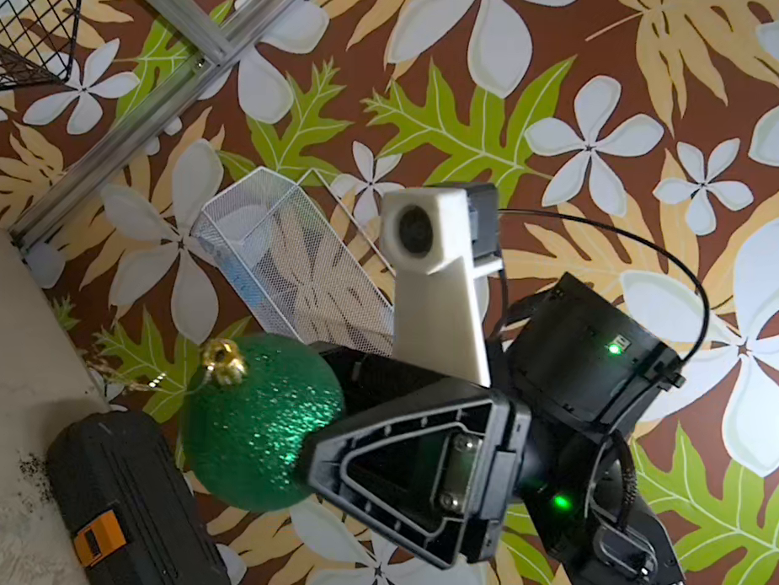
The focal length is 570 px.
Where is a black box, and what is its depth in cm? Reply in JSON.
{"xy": [146, 552], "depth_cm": 58.9}
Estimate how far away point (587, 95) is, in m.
0.67
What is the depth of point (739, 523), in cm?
65.1
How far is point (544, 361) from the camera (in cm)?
29.2
